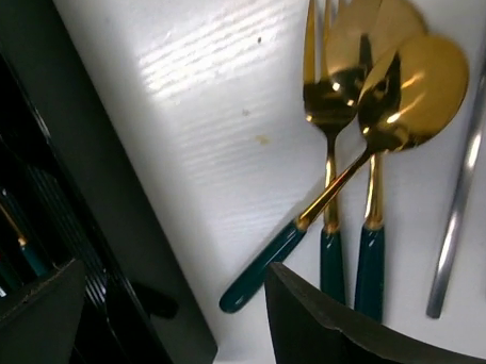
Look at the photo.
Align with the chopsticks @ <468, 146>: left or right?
Right.
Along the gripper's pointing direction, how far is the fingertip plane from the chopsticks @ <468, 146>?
59 millimeters.
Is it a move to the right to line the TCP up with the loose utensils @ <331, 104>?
Yes.
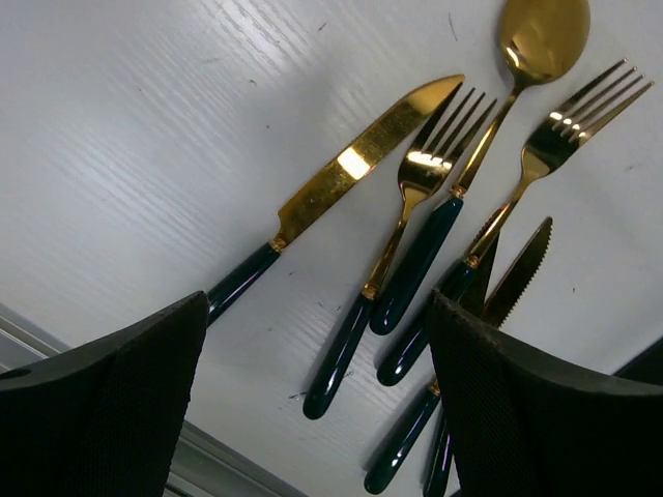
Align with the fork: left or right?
Right.
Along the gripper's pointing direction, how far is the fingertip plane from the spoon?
98 millimeters.
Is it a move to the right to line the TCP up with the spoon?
Yes.
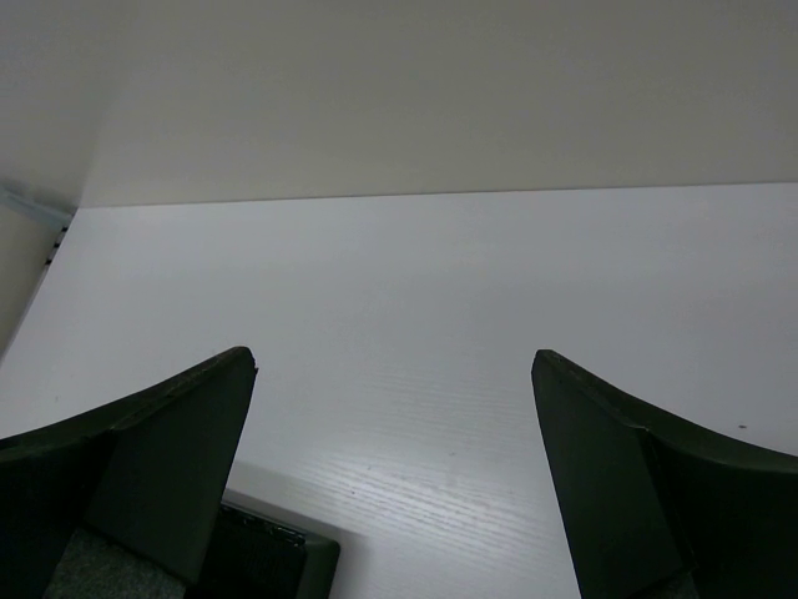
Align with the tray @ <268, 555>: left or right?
Left.
